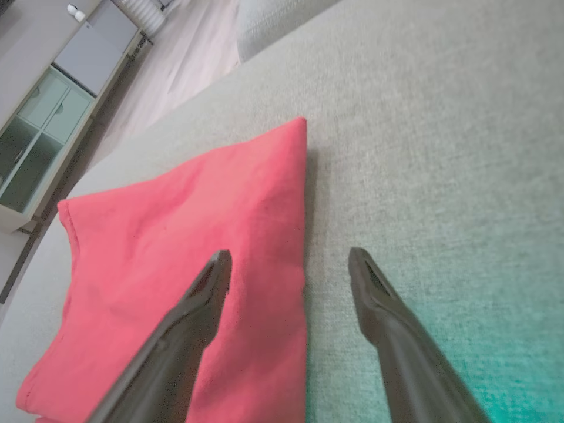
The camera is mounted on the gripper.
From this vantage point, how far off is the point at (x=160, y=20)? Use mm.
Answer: 2958 mm.
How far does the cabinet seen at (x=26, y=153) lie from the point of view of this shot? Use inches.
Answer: 70 in.
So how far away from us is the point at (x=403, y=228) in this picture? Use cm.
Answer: 11 cm.
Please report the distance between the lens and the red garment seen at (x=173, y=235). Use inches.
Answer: 6 in.
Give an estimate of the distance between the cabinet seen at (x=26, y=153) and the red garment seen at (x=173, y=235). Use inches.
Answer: 89 in.
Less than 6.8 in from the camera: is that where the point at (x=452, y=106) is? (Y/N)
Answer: Y.
